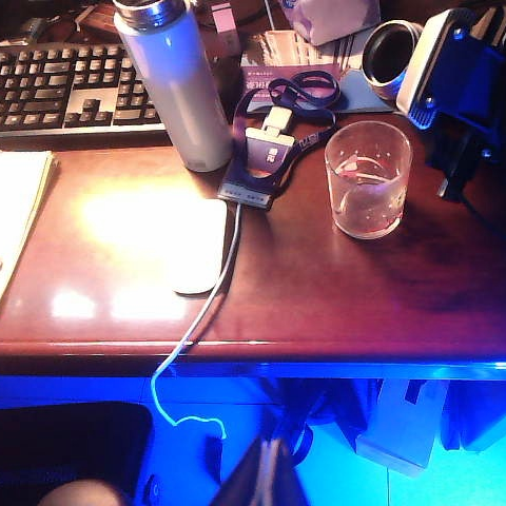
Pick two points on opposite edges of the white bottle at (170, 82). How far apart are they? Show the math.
True span ≈ 6.4 cm
Edges: (147, 90), (210, 71)
Span in the image = √((210 - 147)² + (90 - 71)²) = 66 px
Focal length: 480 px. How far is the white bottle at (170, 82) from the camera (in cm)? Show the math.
Depth = focal length · true span / span in the image = 480 · 6.4 / 66 = 46.5 cm
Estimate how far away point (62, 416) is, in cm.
70.4
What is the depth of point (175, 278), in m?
0.483
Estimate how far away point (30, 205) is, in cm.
53.7
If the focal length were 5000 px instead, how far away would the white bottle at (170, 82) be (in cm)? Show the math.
Depth = focal length · true span / span in the image = 5000 · 6.4 / 66 = 484.8 cm
